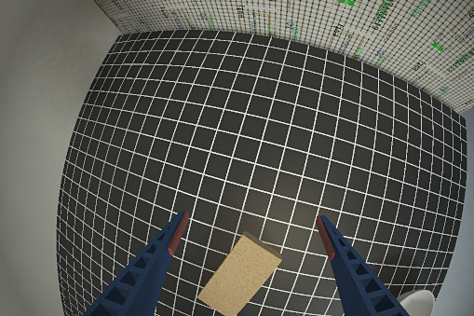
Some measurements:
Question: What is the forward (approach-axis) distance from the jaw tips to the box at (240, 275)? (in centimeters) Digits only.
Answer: 4.9

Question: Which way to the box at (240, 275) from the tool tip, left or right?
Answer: left

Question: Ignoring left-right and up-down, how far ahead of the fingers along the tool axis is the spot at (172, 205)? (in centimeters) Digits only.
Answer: 12.3

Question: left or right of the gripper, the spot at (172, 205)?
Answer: left

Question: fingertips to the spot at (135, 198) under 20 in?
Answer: Yep.

